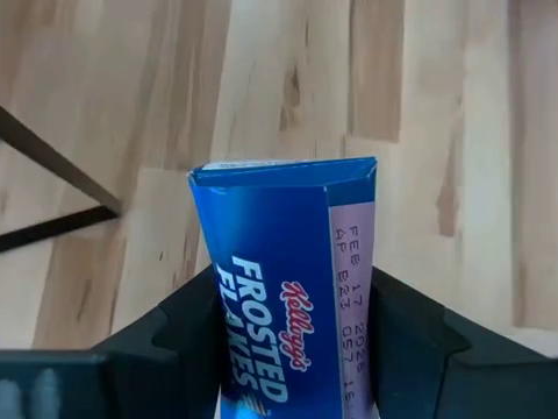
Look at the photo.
What distance is pixel (x=414, y=256) from the camera at?
A: 54.4cm B: 26.2cm
B

From the camera, how far is pixel (x=421, y=192)?
A: 12.8cm B: 6.0cm C: 27.1cm
C

Does the gap between the lens and pixel (x=520, y=255) exceed 10cm?
A: Yes B: No
A

Pixel (x=383, y=171) — depth?
A: 26.9cm B: 17.0cm C: 67.0cm D: 42.4cm
A

